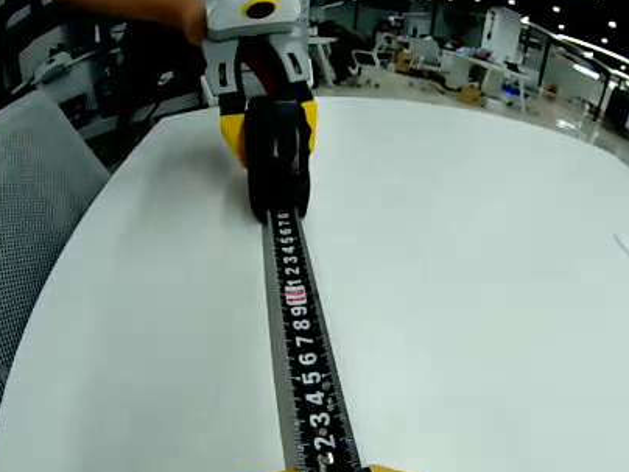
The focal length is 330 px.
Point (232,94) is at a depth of 0.29 m.
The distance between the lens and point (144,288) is 0.19 m.
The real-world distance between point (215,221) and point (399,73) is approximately 5.05 m.
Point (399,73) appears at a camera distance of 4.46 m.
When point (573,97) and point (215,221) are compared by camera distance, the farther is point (573,97).
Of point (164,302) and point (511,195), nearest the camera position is point (164,302).
